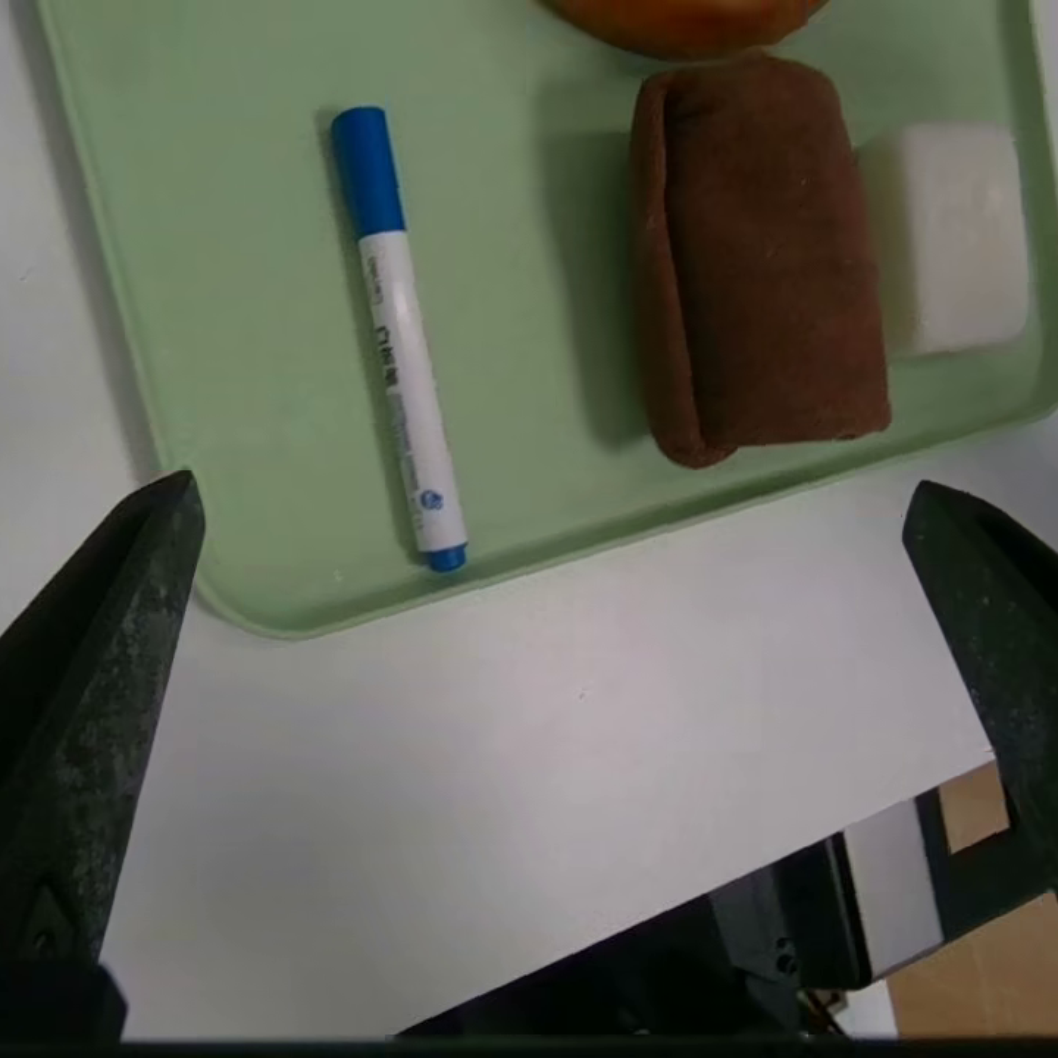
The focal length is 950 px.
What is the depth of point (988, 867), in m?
0.549
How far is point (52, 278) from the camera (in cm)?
27.4
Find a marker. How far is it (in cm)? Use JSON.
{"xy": [404, 346], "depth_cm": 29.4}
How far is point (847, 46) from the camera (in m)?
0.370
